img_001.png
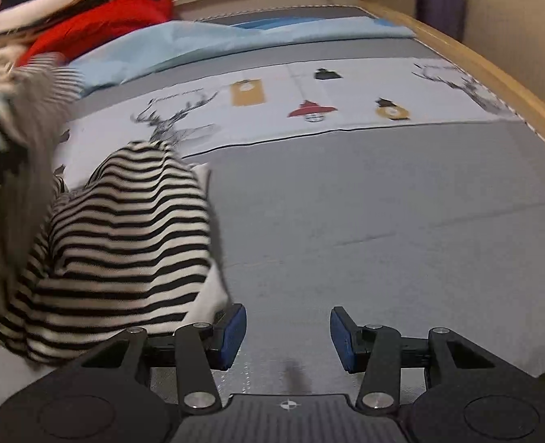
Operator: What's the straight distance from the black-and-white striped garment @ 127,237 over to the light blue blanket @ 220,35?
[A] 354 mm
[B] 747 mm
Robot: B
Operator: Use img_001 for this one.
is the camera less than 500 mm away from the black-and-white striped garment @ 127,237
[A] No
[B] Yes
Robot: B
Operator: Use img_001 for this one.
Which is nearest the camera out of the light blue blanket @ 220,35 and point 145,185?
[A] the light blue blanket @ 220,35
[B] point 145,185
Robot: B
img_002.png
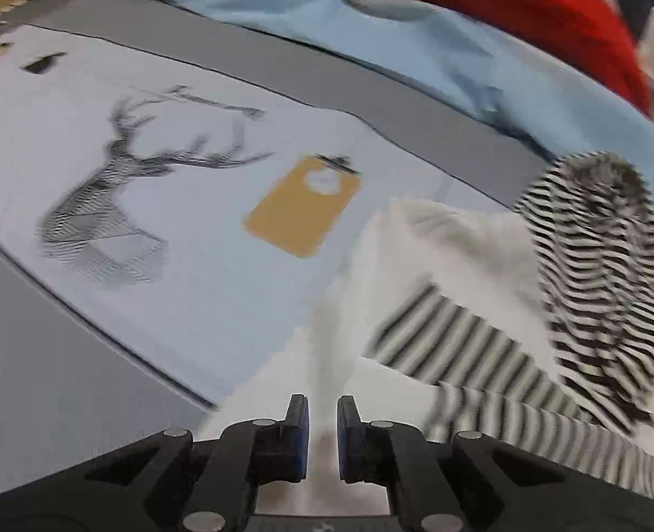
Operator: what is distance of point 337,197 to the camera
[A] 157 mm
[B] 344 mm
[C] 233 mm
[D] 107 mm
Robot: B
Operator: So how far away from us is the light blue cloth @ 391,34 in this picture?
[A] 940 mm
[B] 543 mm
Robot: B
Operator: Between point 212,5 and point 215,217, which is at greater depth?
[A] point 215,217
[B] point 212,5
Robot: B
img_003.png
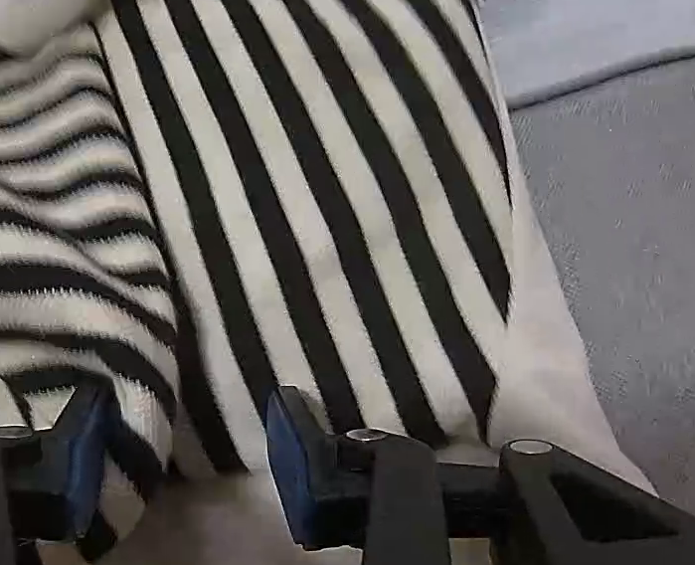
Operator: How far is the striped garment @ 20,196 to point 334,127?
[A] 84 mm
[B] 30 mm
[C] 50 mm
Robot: A
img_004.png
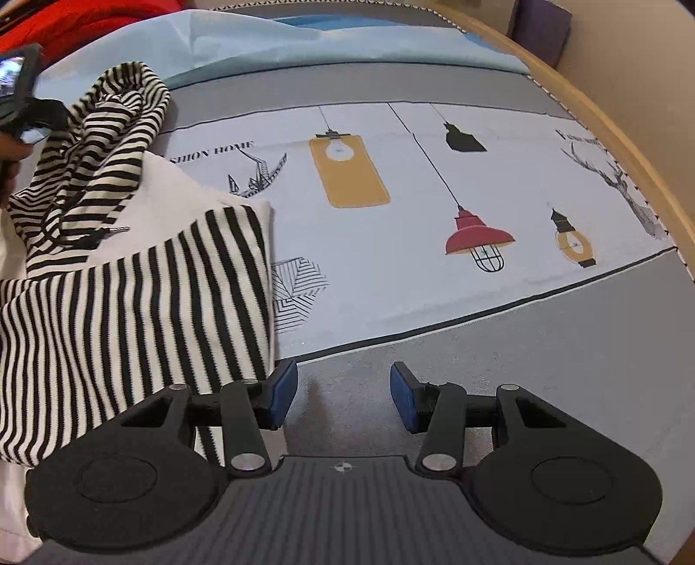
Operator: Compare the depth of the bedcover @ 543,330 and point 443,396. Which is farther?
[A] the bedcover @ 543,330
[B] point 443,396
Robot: A
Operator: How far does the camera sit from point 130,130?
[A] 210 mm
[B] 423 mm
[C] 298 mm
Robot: C
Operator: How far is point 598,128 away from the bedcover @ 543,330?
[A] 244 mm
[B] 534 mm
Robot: B
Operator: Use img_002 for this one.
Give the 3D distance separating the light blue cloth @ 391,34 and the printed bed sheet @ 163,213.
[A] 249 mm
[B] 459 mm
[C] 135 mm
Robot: B
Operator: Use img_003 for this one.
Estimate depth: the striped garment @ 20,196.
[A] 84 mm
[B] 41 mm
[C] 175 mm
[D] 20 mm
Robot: C
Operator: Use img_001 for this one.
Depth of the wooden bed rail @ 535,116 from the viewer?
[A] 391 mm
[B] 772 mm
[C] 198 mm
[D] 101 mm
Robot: A
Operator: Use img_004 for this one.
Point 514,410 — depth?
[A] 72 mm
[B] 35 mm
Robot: A
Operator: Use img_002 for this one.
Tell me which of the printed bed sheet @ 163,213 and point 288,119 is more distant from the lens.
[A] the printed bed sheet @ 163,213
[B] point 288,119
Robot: B
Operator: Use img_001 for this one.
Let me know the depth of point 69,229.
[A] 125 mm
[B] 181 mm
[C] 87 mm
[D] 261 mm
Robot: D
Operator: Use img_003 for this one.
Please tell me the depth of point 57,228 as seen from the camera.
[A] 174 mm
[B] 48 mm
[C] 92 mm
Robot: A
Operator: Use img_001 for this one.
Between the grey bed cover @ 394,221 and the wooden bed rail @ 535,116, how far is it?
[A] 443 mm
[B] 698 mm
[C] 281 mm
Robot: A
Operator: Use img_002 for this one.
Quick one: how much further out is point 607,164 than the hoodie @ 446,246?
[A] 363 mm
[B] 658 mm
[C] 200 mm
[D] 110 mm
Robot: D
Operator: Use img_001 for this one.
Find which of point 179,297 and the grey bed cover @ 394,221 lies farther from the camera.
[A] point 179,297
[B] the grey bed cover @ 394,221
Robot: B
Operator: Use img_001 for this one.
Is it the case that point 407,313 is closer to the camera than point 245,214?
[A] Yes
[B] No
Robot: A
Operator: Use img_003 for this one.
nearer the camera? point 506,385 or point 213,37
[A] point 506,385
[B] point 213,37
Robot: A
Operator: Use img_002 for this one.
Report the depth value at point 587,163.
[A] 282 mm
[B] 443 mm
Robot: B
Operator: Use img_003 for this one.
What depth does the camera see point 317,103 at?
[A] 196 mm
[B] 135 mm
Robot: A
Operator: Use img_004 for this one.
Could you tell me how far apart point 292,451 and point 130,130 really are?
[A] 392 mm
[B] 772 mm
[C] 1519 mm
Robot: A
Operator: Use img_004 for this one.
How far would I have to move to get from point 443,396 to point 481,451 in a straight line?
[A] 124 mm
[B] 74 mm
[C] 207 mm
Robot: A
